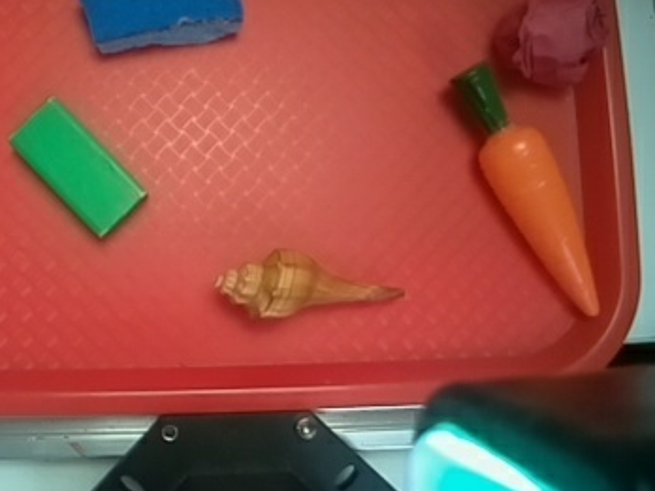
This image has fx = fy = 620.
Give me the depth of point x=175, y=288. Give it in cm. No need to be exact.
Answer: 27 cm.
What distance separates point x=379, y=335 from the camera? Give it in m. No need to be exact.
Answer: 0.29 m.
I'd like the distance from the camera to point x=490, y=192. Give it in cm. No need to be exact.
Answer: 31 cm.
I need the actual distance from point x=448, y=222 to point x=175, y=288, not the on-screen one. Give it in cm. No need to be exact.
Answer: 13 cm.
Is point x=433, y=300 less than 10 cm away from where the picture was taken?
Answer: No.
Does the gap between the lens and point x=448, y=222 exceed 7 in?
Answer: Yes.
